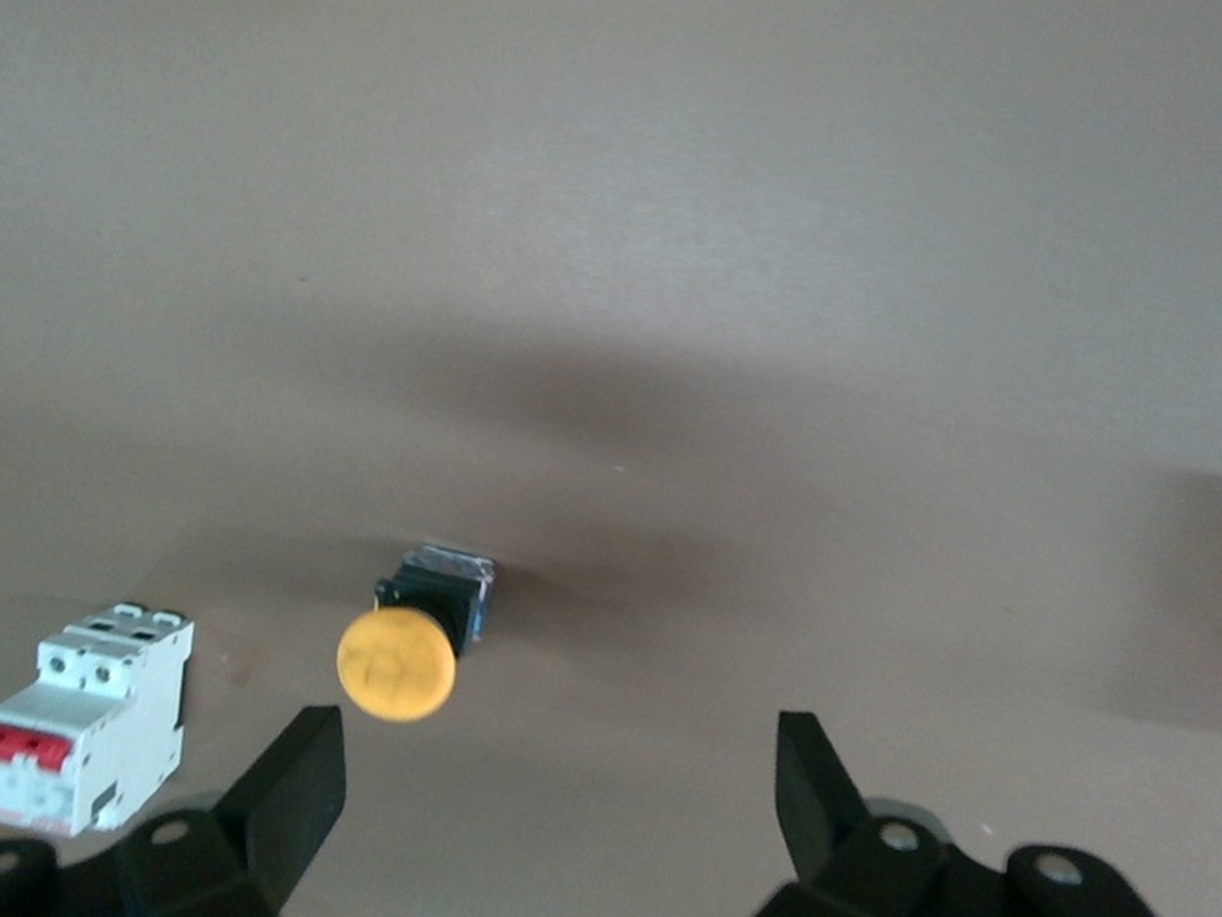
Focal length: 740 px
Query: Find the true width of the yellow button at x=396, y=663.
Result: The yellow button at x=396, y=663 is roughly 38 millimetres across.
